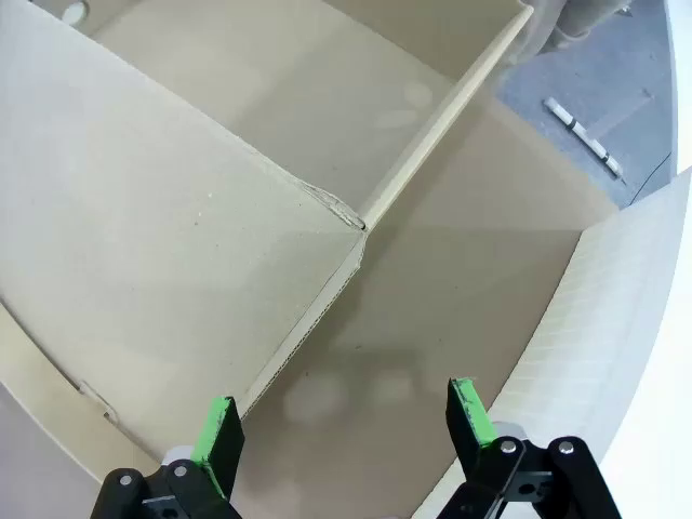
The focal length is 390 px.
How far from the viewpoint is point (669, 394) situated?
0.400 feet

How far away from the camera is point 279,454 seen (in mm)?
245

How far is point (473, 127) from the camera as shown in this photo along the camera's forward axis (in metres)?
0.275

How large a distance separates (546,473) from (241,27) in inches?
13.61

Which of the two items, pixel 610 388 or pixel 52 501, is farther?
pixel 52 501

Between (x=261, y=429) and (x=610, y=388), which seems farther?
(x=261, y=429)

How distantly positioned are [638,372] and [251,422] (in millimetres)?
230

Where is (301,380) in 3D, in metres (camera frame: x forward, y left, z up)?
(0.253, 0.026, -0.071)

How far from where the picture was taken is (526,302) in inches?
10.04

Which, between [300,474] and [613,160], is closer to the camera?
[300,474]

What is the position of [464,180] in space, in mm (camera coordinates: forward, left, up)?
(270, -90, 66)

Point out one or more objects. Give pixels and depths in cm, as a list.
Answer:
- box (325, 108): 26.8 cm

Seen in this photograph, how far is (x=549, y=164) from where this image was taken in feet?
0.886

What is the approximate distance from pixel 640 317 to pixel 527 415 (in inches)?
3.32

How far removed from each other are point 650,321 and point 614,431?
0.174 feet

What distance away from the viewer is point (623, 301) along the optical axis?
6.58 inches

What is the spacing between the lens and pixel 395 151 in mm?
263

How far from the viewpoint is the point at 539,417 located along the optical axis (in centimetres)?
18.1
